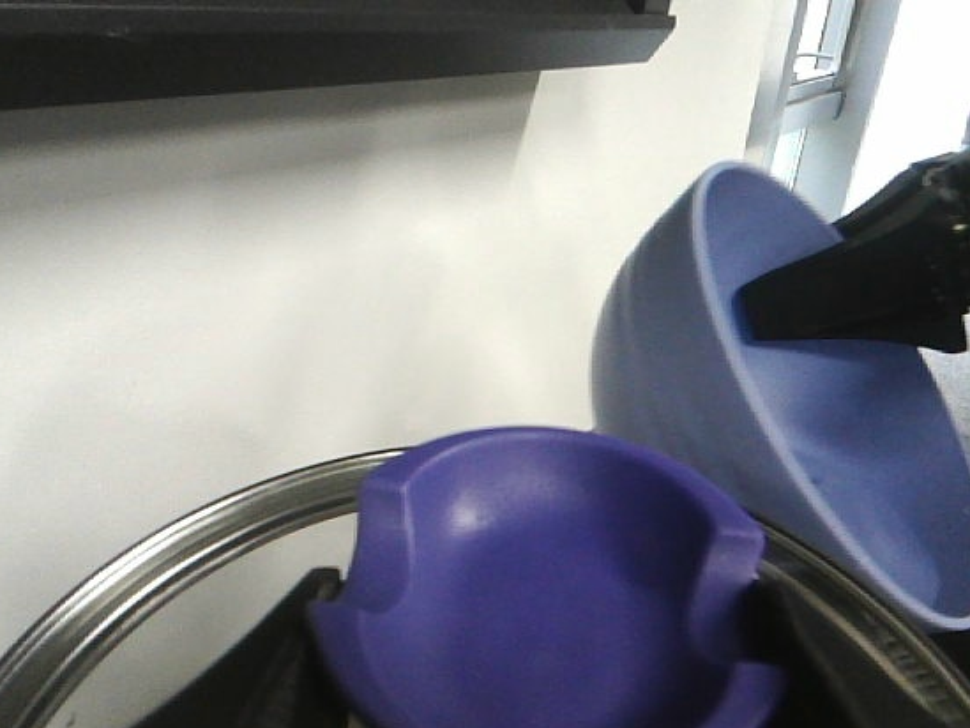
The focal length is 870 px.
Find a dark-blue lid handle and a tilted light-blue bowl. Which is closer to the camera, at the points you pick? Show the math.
Dark-blue lid handle: at (548, 637), depth ≈ 11.4 cm
Tilted light-blue bowl: at (817, 424), depth ≈ 31.1 cm
Compare the depths: 11.4 < 31.1
Closer: dark-blue lid handle
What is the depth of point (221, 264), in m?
0.334
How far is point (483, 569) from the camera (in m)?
0.121
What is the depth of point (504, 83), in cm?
45.4
